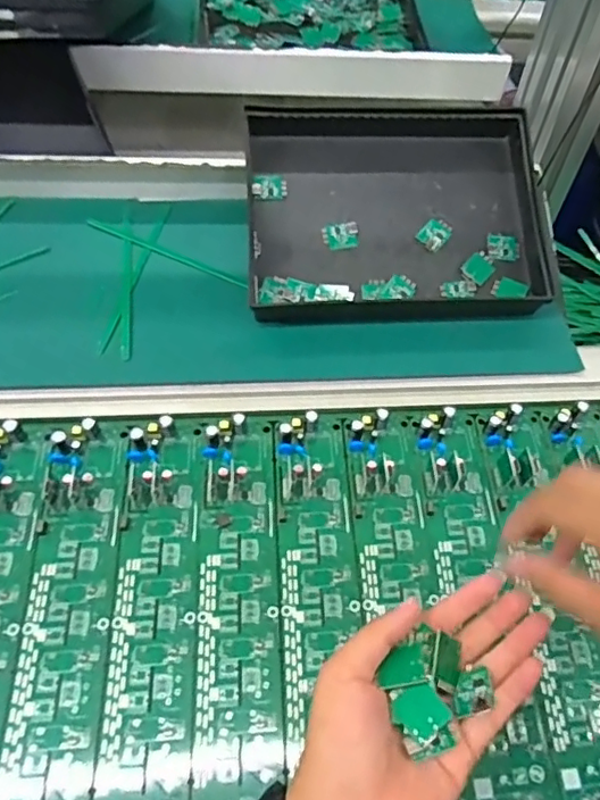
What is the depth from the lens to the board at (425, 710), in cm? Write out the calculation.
Opposite edges: (396, 689), (432, 738)
True size across the line of sight: about 2.8 cm
Size in the image = sqrt((432 - 396)^2 + (738 - 689)^2) = 61 px
Focal length: about 630 px
Depth = focal length * true size / size in the image = 630 * 2.8 / 61 = 28.9 cm
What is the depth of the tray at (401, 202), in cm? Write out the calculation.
Opposite edges: (248, 214), (547, 216)
True size across the line of sight: about 23.6 cm
Size in the image = sqrt((547 - 248)^2 + (216 - 214)^2) = 299 px
Depth = focal length * true size / size in the image = 630 * 23.6 / 299 = 49.7 cm
